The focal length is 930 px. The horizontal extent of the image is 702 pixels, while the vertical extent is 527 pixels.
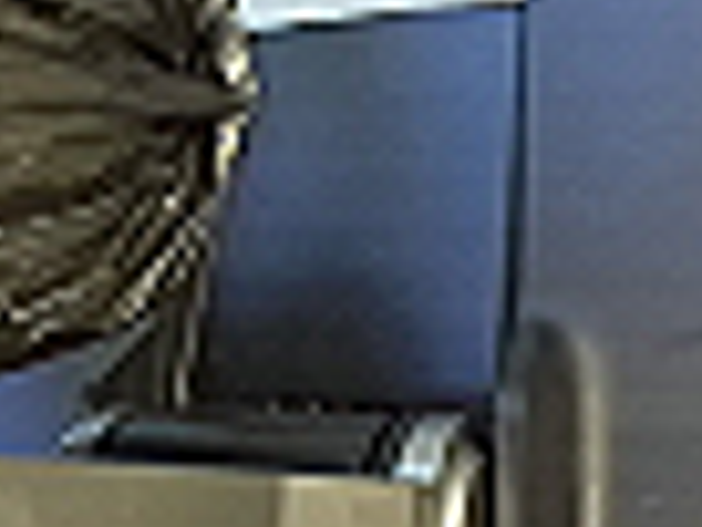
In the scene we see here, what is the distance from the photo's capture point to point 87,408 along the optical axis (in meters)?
0.52

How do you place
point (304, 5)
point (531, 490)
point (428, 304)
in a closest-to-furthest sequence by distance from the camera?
point (531, 490) → point (428, 304) → point (304, 5)

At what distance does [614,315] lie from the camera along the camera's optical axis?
40.0 cm

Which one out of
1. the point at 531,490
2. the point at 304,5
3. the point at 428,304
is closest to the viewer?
the point at 531,490

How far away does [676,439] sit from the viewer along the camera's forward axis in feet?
1.24

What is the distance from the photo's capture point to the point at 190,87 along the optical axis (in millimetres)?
320

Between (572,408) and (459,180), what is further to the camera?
(459,180)

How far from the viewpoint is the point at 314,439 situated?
37.0 centimetres

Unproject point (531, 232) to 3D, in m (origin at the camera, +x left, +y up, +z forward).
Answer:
(-0.083, 0.014, 0.426)

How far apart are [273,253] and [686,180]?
0.22 metres

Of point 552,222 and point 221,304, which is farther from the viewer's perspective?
point 221,304

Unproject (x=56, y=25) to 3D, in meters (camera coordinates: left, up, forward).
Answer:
(0.085, 0.069, 0.277)

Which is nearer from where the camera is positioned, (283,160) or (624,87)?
(624,87)

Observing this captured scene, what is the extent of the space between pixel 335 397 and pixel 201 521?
0.24 metres

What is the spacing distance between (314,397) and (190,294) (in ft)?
0.31

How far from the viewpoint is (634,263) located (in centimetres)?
40.2

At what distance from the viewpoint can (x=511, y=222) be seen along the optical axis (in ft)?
1.49

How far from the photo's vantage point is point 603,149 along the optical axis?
42.5cm

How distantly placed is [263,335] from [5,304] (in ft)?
0.72

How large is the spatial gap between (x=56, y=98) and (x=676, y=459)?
271 millimetres

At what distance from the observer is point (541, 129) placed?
0.44 meters

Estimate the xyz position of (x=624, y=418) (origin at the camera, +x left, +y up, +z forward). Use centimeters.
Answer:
(-11.5, -6.5, 38.6)

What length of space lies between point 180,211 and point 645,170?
0.21 m
